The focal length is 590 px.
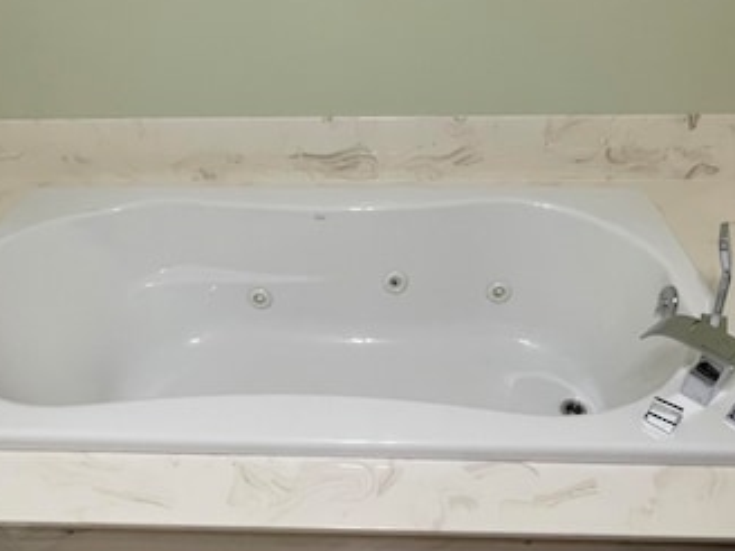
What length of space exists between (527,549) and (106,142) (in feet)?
4.34

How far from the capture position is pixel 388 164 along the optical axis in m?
1.48

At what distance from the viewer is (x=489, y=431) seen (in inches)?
33.8

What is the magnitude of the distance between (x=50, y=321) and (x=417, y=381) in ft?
2.85

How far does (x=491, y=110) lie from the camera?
1407 mm

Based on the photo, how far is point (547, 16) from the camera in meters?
1.28

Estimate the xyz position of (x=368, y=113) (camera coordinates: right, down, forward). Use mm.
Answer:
(5, -382, 1428)

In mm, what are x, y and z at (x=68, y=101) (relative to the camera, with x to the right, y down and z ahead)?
(-719, -413, 1461)

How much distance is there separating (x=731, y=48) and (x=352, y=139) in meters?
0.86

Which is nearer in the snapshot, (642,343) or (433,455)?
(433,455)

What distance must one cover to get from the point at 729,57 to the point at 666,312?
0.61 meters

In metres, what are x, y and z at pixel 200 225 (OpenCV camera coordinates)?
(-0.41, -0.12, 1.47)

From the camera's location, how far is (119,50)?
1374 millimetres

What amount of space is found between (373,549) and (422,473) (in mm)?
137

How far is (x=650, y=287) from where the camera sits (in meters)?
1.22

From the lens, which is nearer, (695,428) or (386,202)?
(695,428)

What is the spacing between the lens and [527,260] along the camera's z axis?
4.70 ft

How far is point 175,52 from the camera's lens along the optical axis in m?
1.37

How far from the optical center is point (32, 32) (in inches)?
53.7

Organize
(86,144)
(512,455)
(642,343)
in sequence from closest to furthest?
(512,455) → (642,343) → (86,144)

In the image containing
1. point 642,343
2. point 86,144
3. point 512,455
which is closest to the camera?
point 512,455

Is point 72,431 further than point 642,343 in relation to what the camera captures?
No

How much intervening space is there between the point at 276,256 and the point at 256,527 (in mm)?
801
